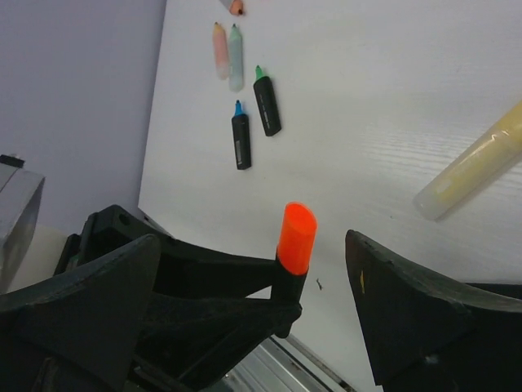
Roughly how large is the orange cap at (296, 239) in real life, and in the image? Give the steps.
Real size ≈ 3.9 cm
Edges: (290, 272), (303, 204)
Apparent size = √((303 - 290)² + (272 - 204)²) = 69 px
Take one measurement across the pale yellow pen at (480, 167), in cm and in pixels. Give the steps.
Real size ≈ 2.4 cm
Edges: (465, 150), (489, 177)
Apparent size = √((489 - 465)² + (177 - 150)²) = 36 px
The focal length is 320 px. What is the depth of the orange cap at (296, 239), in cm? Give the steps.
Depth = focal length · real size / apparent size = 320 · 3.9 / 69 = 18.1 cm
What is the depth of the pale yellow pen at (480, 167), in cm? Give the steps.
Depth = focal length · real size / apparent size = 320 · 2.4 / 36 = 21.3 cm
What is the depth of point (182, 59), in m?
0.594
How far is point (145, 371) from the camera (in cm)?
16.2
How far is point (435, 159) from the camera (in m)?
0.249
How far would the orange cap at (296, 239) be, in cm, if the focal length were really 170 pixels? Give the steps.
Depth = focal length · real size / apparent size = 170 · 3.9 / 69 = 9.6 cm
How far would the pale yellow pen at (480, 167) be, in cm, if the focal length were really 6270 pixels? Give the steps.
Depth = focal length · real size / apparent size = 6270 · 2.4 / 36 = 418.0 cm
